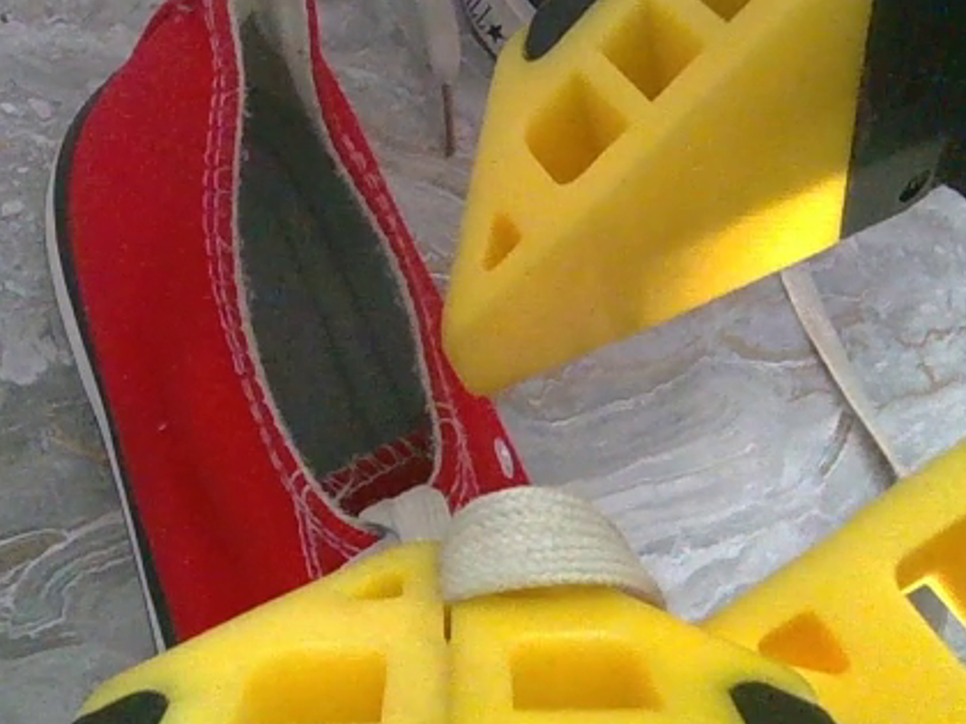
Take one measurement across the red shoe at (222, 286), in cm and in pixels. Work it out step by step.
Actual size ≈ 6.3 cm
Edges: (75, 351), (395, 211)
Apparent size = √((395 − 75)² + (351 − 211)²) = 349 px
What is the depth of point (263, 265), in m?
0.15
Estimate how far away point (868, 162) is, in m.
0.12
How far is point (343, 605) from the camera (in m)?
0.08
